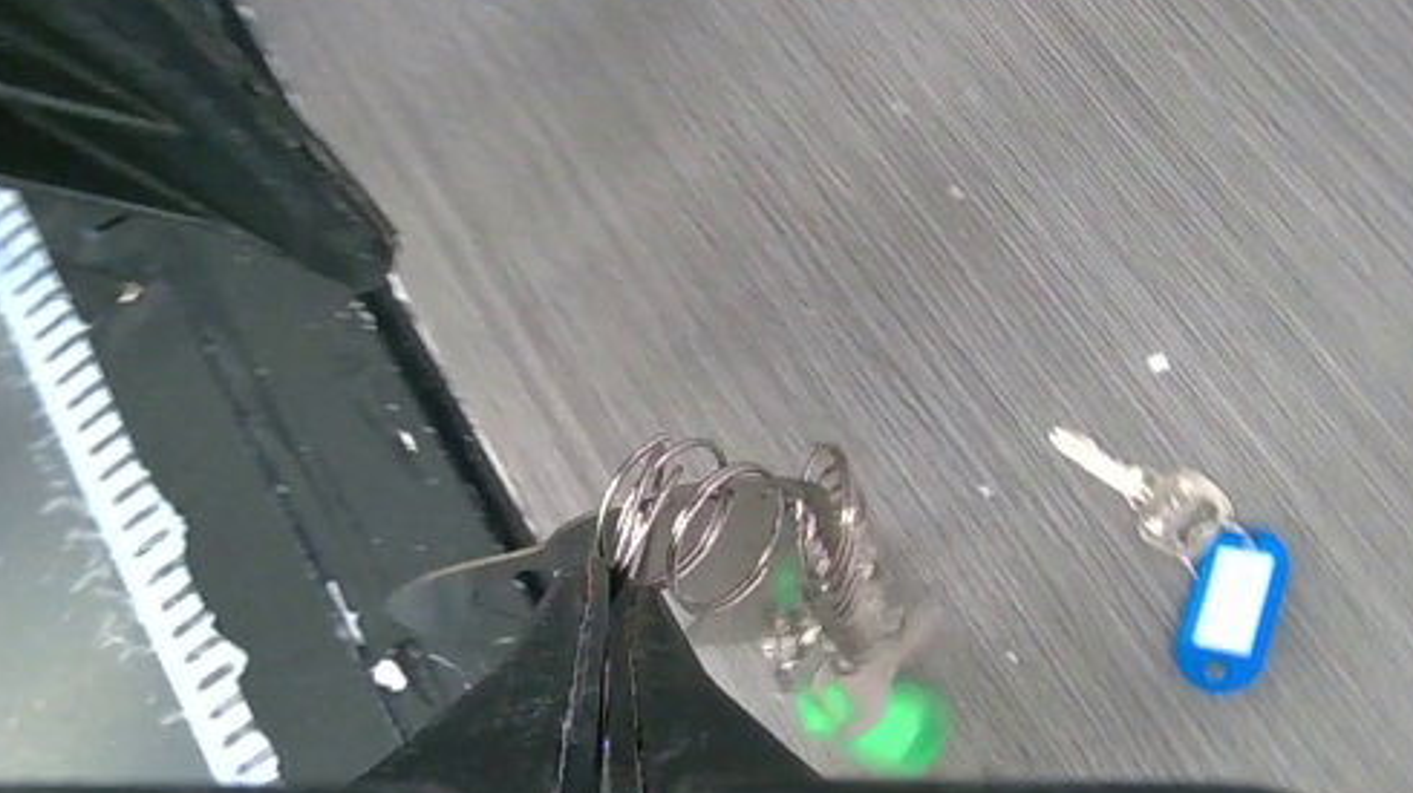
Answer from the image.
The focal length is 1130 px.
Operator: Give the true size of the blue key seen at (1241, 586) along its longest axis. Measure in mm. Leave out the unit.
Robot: 46
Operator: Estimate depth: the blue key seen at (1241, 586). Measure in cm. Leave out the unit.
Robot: 30.3
